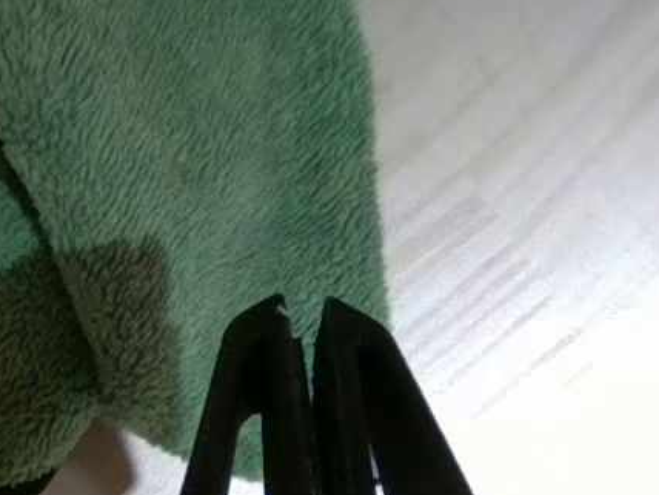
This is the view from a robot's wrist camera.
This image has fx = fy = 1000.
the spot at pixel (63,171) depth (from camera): 15.1 cm.
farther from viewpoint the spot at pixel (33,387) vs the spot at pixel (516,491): The spot at pixel (516,491).
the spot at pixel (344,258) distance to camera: 20.2 cm.
